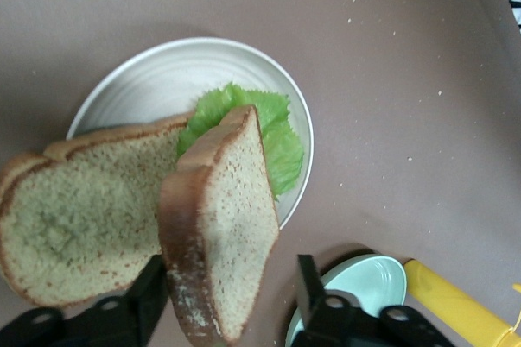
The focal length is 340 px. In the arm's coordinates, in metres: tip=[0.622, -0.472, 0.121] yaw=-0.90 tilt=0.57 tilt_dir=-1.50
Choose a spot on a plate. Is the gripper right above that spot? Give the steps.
Plate: pixel (161, 83)
Going straight down, the gripper lands at: (232, 270)
Error right in the image ≈ 0.003 m
Error up in the image ≈ 0.070 m
Image right, in the arm's axes = (cos(yaw), sin(yaw)) = (cos(-0.90), sin(-0.90)) = (0.622, -0.783)
Image up, in the arm's axes = (-sin(yaw), cos(yaw)) = (0.783, 0.622)
Move = error right * image right + error up * image up = 0.003 * (0.622, -0.783) + 0.070 * (0.783, 0.622) = (0.057, 0.041) m
Goal = tip + move = (0.622, -0.472) + (0.057, 0.041) = (0.679, -0.431) m
Length of the move = sqrt(0.057^2 + 0.041^2) = 0.070 m
Lined up (within 0.02 m)? 0.070 >= 0.02, so no
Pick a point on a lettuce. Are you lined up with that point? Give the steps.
Lettuce: pixel (283, 152)
Going straight down, the gripper lands at: (232, 270)
Error right in the image ≈ 0.091 m
Error up in the image ≈ 0.006 m
Image right, in the arm's axes = (cos(yaw), sin(yaw)) = (cos(-0.90), sin(-0.90)) = (0.622, -0.783)
Image up, in the arm's axes = (-sin(yaw), cos(yaw)) = (0.783, 0.622)
Move = error right * image right + error up * image up = 0.091 * (0.622, -0.783) + 0.006 * (0.783, 0.622) = (0.061, -0.068) m
Goal = tip + move = (0.622, -0.472) + (0.061, -0.068) = (0.683, -0.540) m
Length of the move = sqrt(0.061^2 + (-0.068)^2) = 0.091 m
Lined up (within 0.02 m)? 0.091 >= 0.02, so no
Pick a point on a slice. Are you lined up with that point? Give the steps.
Slice: pixel (73, 228)
Going straight down, the gripper lands at: (232, 270)
Error right in the image ≈ -0.068 m
Error up in the image ≈ 0.001 m
Image right, in the arm's axes = (cos(yaw), sin(yaw)) = (cos(-0.90), sin(-0.90)) = (0.622, -0.783)
Image up, in the arm's axes = (-sin(yaw), cos(yaw)) = (0.783, 0.622)
Move = error right * image right + error up * image up = -0.068 * (0.622, -0.783) + 0.001 * (0.783, 0.622) = (-0.042, 0.054) m
Goal = tip + move = (0.622, -0.472) + (-0.042, 0.054) = (0.580, -0.418) m
Length of the move = sqrt((-0.042)^2 + 0.054^2) = 0.068 m
Lined up (within 0.02 m)? 0.068 >= 0.02, so no
